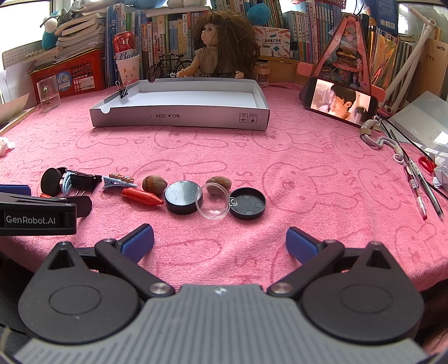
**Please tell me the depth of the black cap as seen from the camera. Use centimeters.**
Its depth is about 17.9cm.

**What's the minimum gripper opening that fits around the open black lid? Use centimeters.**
Around 3.2cm across.

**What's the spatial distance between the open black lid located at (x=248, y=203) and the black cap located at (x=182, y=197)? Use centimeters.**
Estimated: 5.8cm.

